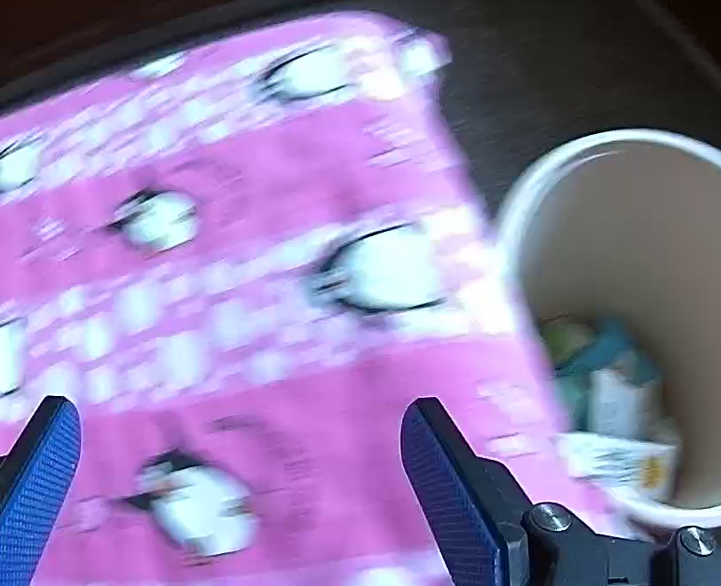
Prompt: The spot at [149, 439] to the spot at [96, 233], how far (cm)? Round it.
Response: I get 12 cm.

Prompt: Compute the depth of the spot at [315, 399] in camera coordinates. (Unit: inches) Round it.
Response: 8 in, roughly.

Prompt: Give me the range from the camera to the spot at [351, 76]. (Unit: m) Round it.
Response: About 0.29 m from the camera.

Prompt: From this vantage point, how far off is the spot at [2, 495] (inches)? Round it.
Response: 3 in, roughly.

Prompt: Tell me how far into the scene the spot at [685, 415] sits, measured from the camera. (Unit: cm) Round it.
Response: 46 cm.

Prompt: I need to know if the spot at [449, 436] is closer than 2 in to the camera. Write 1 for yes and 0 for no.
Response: 0

